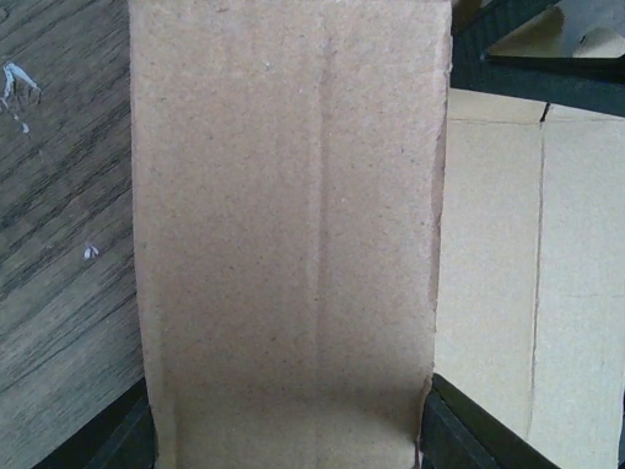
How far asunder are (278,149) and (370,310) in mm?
29

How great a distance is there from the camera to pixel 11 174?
0.157 metres

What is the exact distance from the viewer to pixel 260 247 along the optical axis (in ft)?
0.246

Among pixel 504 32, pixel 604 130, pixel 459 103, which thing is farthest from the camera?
pixel 604 130

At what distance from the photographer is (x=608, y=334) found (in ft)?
0.801

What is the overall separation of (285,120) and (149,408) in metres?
0.050

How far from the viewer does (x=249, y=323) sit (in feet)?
0.252

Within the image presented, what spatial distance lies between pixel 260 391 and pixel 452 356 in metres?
0.156

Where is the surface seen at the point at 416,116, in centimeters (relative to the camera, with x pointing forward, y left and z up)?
(7.4, -1.6, 1.8)

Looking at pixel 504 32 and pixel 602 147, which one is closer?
pixel 504 32

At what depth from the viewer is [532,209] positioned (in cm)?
22.0

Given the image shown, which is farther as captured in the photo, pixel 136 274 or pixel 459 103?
pixel 459 103

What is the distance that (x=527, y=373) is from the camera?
9.00 inches

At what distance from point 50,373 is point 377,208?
0.148 metres

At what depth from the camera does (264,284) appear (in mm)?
76

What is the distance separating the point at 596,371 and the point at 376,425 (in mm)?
209

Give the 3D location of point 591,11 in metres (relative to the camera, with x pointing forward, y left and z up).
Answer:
(0.224, -0.128, 0.102)

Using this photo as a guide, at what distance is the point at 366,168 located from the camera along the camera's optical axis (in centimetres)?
7.5

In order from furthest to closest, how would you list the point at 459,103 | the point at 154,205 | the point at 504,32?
1. the point at 459,103
2. the point at 504,32
3. the point at 154,205

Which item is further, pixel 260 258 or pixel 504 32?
pixel 504 32

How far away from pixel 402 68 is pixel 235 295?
4.3 centimetres

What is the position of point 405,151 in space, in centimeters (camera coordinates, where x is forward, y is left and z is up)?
(7.5, -1.4, 1.3)

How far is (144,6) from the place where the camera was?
2.72 inches
